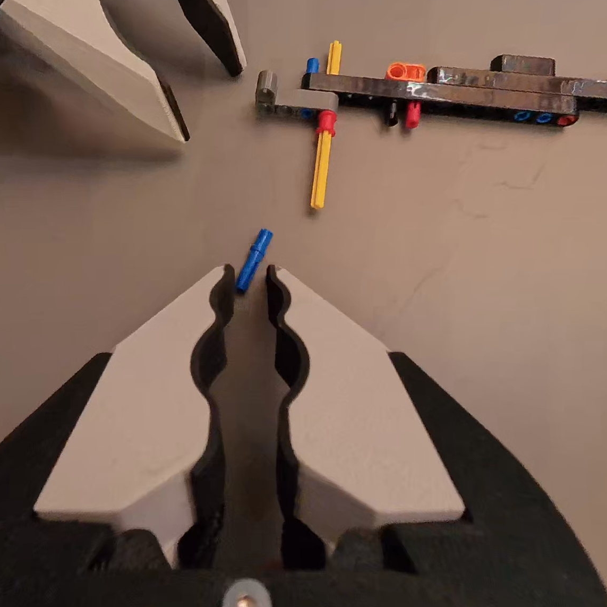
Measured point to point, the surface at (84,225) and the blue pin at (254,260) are 0.067 m apart.
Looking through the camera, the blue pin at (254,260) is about 0.153 m away.
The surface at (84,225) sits 0.155 m from the camera.
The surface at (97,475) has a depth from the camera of 0.064 m.
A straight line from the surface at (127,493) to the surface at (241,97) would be 0.158 m long.
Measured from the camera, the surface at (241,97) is 0.173 m away.
